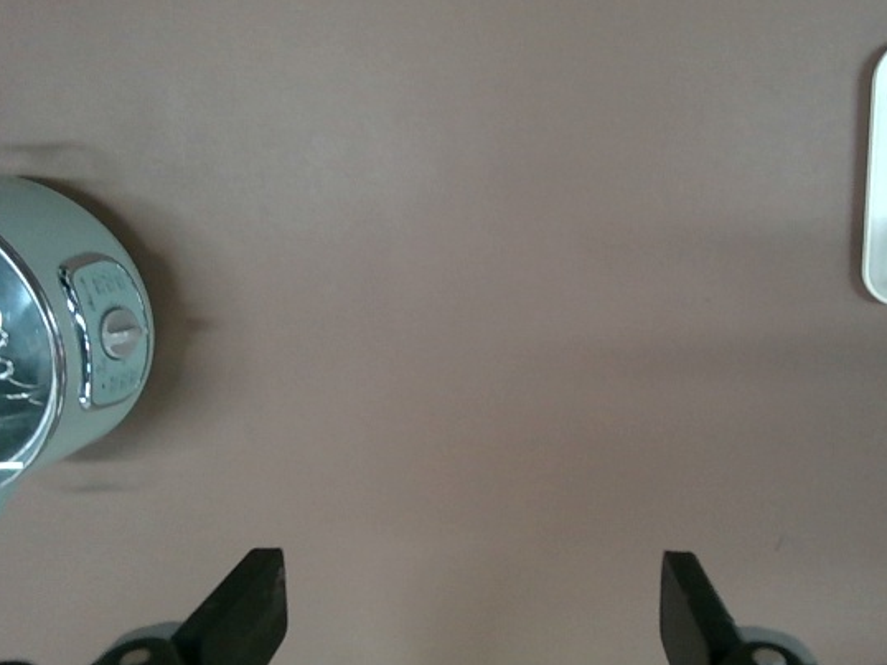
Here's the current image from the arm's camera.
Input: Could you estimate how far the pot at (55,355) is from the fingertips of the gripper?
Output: I estimate 43.0 cm.
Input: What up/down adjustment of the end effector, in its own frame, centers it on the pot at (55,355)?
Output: You'd move 2.8 cm up.
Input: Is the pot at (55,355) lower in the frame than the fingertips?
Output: No.
